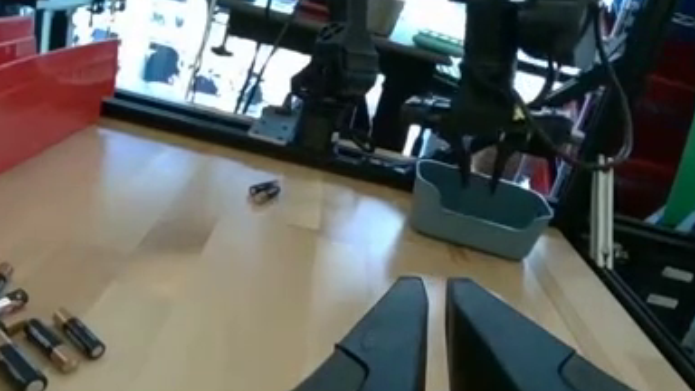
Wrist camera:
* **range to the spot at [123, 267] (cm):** 44.1
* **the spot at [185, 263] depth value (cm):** 46.8
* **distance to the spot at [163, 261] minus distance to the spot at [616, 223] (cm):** -34.7
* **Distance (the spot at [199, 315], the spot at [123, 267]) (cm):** 7.9
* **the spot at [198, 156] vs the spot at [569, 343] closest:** spot at [569, 343]
